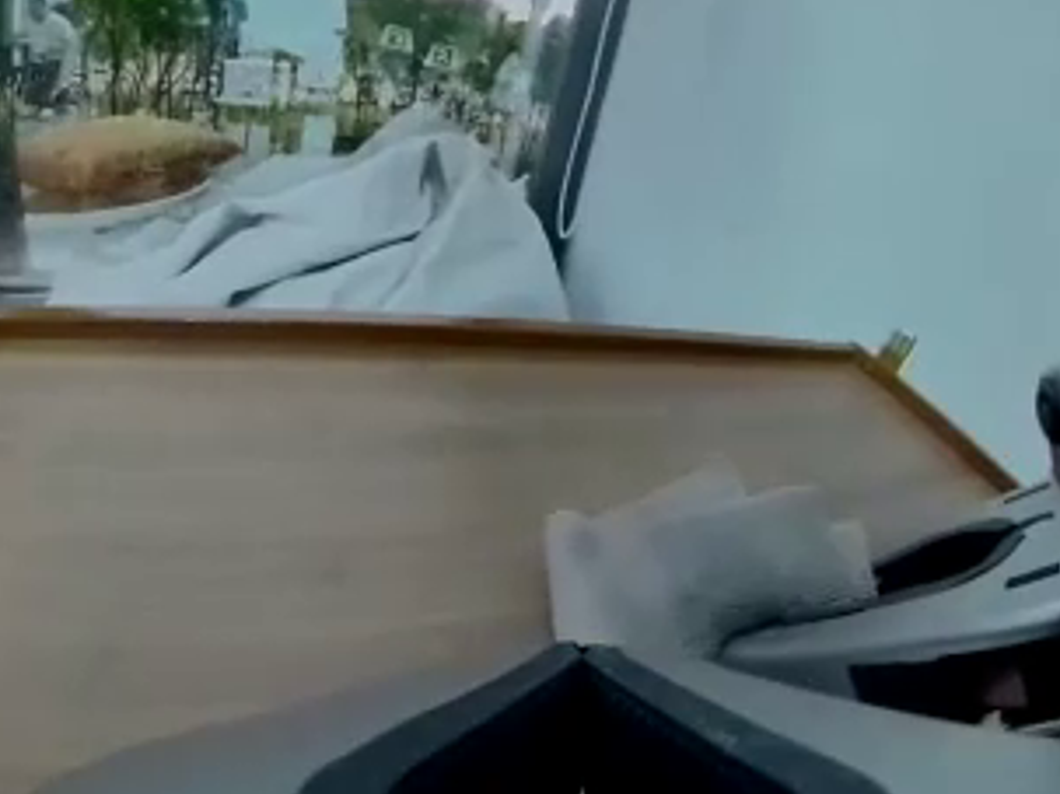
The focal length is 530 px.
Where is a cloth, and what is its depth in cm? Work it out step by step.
Position in the image: (697, 561)
Opposite edges: (550, 610), (848, 520)
Apparent size = √((848 − 550)² + (610 − 520)²) = 311 px
True size ≈ 9.8 cm
Depth = focal length × true size ÷ apparent size = 530 × 9.8 ÷ 311 = 16.7 cm
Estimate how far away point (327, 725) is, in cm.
6.7
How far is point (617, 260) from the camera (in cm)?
64.0
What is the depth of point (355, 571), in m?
0.170
